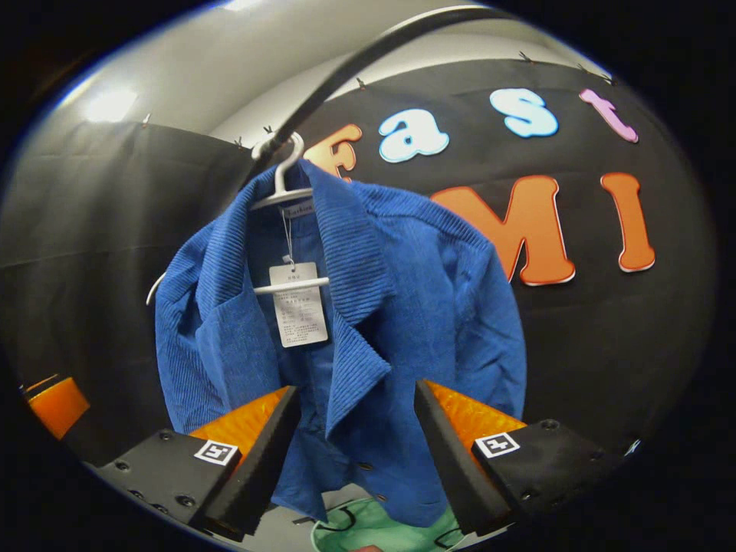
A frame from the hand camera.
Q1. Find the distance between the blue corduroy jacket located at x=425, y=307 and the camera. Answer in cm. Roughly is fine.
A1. Around 19 centimetres.

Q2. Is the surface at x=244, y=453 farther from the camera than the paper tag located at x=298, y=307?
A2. no

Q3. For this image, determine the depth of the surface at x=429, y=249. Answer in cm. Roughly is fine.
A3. Maybe 20 centimetres.

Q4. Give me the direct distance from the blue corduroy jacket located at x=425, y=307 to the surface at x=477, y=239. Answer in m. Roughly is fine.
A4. Best guess: 0.09 metres.

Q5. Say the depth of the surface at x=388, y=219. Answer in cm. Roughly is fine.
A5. Somewhere near 21 centimetres.

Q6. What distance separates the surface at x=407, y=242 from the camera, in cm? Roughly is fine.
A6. 20 centimetres.

